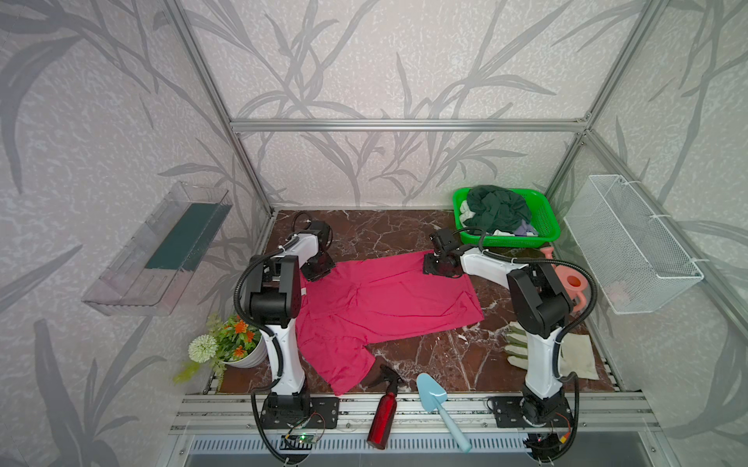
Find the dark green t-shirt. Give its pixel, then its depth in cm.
(495, 208), 106.5 cm
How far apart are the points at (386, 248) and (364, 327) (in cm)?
33.0
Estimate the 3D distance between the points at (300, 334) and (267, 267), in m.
0.371
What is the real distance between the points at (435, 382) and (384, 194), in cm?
74.5
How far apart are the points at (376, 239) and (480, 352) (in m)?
0.545
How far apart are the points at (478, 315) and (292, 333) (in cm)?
59.1
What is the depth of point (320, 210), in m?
1.245
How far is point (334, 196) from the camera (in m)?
1.241
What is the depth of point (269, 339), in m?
0.585
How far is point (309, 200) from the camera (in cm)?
125.4
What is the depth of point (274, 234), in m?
1.157
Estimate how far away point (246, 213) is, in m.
1.123
